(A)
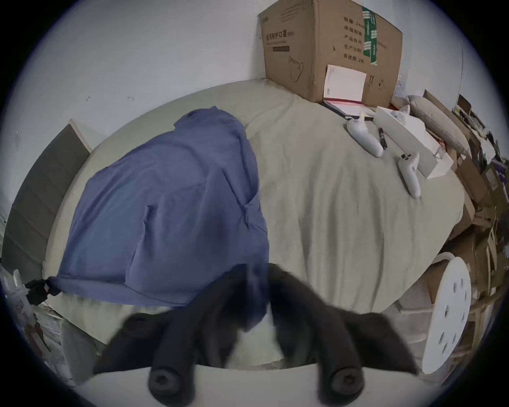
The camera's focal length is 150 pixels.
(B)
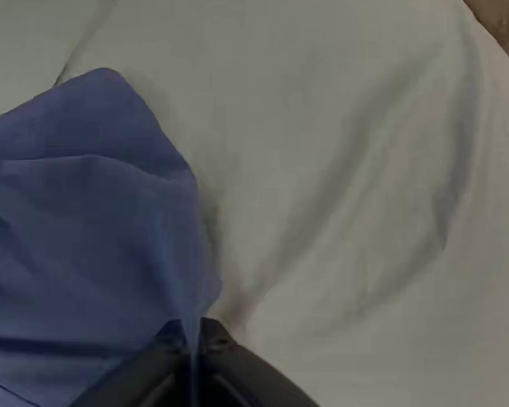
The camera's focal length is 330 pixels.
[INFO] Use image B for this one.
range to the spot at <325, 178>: 16 centimeters
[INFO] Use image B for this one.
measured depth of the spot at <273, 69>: 18 centimeters
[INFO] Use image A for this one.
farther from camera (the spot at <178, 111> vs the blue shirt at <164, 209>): the spot at <178, 111>
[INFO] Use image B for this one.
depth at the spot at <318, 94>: 18 centimeters
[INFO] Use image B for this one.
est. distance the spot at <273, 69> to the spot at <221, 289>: 12 centimeters
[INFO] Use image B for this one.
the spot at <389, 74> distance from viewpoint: 19 centimeters
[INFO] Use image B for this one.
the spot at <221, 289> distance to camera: 13 centimeters
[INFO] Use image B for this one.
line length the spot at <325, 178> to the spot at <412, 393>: 11 centimeters
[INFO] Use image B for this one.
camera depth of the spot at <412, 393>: 12 centimeters
